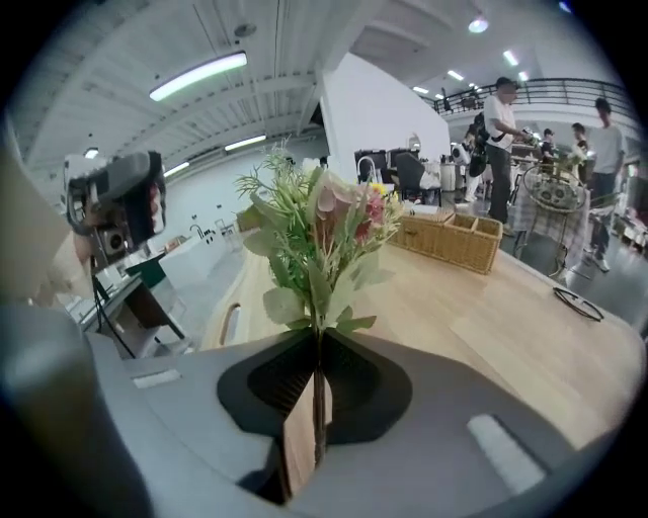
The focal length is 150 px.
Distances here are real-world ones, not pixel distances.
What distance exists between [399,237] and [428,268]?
0.130 meters

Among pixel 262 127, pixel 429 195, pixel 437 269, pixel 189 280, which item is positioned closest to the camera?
pixel 437 269

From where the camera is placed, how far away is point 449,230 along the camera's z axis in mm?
284

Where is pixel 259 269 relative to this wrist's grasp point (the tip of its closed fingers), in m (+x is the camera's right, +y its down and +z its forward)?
(-0.195, -0.003, 0.372)

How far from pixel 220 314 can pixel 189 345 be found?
1.489m

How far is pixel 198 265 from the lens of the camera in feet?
7.220

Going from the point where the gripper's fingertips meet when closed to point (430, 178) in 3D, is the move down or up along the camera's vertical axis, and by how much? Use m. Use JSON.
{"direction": "up", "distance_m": 0.926}

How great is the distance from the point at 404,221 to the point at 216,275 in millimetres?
2868

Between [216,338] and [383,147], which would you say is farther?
[383,147]

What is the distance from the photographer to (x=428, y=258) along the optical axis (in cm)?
34.3

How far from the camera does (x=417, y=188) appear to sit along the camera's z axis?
4.873 feet

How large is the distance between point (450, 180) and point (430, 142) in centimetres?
115.3

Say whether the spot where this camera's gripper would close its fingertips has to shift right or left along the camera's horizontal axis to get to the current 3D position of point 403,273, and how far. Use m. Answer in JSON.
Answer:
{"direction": "right", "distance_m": 0.191}

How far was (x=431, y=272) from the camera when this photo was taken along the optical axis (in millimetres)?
297

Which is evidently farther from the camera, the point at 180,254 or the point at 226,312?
the point at 180,254

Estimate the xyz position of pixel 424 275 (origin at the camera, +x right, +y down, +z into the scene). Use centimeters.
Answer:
(22.4, 4.7, 29.5)

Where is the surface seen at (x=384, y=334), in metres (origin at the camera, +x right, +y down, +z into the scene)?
(0.096, 0.123, 0.209)

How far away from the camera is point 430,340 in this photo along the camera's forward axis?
0.577ft

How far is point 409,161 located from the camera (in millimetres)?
1400

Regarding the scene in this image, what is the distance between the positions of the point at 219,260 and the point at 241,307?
3299mm

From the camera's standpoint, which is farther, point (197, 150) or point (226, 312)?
point (197, 150)

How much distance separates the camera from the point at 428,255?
353mm

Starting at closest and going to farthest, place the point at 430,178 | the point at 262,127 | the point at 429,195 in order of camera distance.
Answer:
the point at 430,178, the point at 429,195, the point at 262,127

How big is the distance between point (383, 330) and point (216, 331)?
12.82 inches

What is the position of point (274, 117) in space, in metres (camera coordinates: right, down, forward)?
(-1.201, -3.513, 3.069)

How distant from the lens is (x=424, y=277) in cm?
29.1

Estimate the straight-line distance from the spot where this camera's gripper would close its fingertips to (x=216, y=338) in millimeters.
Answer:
275
